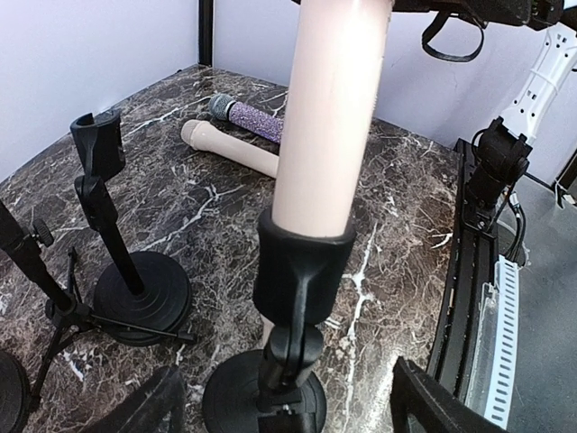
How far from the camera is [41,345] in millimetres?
247

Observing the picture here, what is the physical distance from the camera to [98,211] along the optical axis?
0.20 m

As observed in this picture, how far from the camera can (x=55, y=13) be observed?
371 millimetres

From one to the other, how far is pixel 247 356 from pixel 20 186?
469 mm

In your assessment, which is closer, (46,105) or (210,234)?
(210,234)

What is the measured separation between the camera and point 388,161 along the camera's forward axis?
52.7 cm

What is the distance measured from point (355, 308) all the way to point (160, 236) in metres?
0.25

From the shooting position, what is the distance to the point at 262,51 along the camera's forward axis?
0.74m

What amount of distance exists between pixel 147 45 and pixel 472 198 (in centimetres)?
76.5

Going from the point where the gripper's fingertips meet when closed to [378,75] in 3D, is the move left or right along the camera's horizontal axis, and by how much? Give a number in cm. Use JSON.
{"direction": "right", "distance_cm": 3.4}

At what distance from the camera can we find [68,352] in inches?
9.83

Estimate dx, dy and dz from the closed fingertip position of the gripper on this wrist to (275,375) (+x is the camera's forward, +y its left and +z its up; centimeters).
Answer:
(2.8, 0.5, -1.3)

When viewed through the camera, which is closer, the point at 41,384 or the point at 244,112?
the point at 41,384

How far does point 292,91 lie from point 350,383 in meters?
0.27

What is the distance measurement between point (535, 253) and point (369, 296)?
13.54 inches

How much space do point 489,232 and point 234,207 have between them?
395 mm

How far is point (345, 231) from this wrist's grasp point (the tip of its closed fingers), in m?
0.06

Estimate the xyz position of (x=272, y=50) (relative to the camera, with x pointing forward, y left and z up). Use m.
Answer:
(0.729, 0.022, 0.438)

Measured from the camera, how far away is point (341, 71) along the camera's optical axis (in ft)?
0.32

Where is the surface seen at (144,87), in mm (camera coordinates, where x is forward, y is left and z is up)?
(675, 340, 323)

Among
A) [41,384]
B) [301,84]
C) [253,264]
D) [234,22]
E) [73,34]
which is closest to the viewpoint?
[301,84]

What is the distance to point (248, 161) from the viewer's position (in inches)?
17.81

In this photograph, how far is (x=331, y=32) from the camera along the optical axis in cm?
9.1

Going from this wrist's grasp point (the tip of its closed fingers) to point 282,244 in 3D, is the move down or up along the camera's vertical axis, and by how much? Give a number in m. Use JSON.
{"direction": "up", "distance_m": 0.043}

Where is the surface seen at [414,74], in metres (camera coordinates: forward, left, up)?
(0.602, -0.300, 0.322)

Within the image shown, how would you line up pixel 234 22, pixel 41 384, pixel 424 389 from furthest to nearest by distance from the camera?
pixel 234 22 > pixel 41 384 > pixel 424 389
